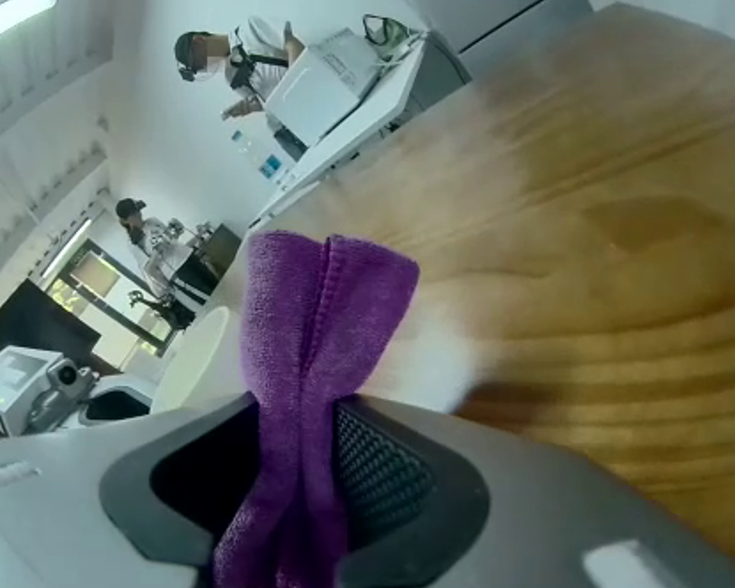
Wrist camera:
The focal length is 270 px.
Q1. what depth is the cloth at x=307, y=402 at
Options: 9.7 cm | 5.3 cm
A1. 9.7 cm

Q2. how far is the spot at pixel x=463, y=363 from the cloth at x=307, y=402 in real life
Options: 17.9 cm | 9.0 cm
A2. 9.0 cm

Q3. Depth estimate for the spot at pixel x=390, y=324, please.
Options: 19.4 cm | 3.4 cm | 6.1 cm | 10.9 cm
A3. 10.9 cm

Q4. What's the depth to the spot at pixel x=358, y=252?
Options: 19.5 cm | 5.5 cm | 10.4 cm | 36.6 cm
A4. 10.4 cm

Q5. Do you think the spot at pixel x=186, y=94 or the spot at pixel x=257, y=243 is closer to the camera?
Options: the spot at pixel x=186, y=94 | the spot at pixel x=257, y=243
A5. the spot at pixel x=257, y=243

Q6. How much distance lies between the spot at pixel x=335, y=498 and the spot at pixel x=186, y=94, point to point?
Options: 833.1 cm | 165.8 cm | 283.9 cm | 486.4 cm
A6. 283.9 cm

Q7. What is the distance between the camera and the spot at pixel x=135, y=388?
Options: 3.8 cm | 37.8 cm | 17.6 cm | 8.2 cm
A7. 17.6 cm

